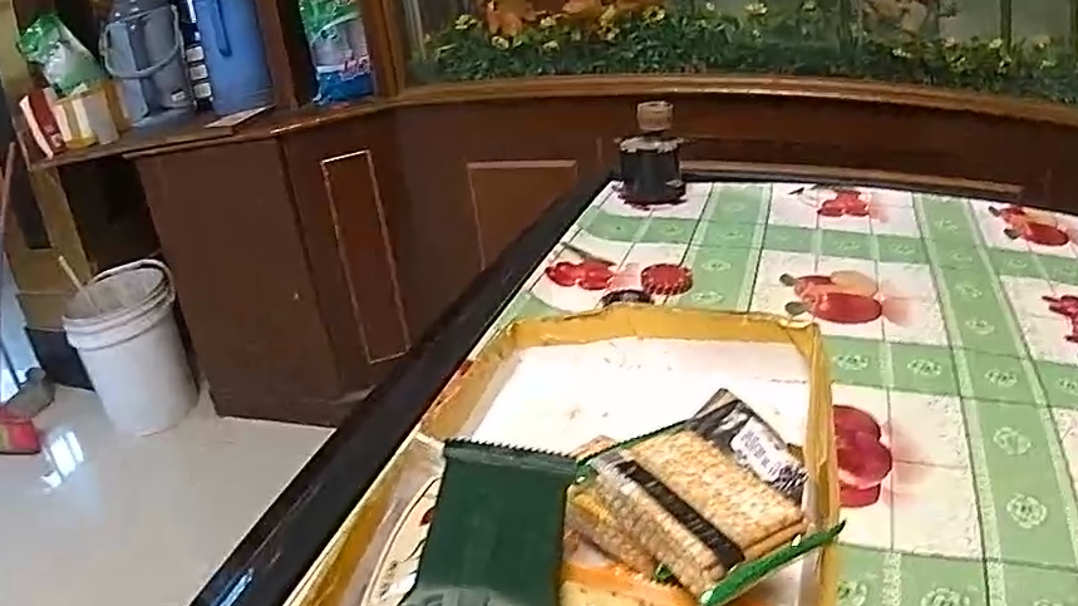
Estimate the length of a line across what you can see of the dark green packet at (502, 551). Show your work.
True size ≈ 4.7 cm
Endpoints: (424, 536), (563, 564)
Size in the image = sqrt((563 - 424)^2 + (564 - 536)^2) = 142 px
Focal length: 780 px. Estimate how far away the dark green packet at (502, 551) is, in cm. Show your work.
Depth = focal length * true size / size in the image = 780 * 4.7 / 142 = 25.8 cm
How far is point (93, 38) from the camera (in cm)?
175.0
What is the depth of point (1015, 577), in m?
0.277
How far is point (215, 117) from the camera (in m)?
1.545
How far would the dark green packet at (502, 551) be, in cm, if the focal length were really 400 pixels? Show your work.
Depth = focal length * true size / size in the image = 400 * 4.7 / 142 = 13.2 cm
